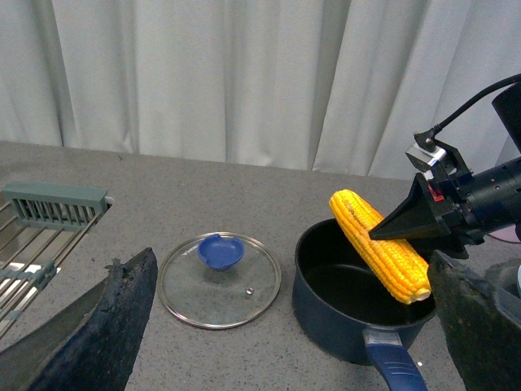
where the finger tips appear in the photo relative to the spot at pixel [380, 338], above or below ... above
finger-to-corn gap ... 9 inches
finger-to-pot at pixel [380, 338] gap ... 10 inches
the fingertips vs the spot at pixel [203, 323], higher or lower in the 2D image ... higher
